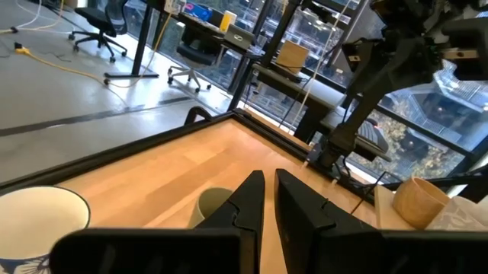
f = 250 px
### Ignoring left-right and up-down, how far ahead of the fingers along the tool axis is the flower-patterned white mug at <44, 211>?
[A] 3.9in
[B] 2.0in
A

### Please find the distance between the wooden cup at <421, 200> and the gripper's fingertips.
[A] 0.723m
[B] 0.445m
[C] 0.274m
B

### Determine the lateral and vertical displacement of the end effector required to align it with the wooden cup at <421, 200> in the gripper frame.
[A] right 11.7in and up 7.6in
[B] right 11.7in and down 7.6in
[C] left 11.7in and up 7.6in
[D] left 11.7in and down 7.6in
B

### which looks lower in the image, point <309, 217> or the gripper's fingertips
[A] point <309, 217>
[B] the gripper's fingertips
A

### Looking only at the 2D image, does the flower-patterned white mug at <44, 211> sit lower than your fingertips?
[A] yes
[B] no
A

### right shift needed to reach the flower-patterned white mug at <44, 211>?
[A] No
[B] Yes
A

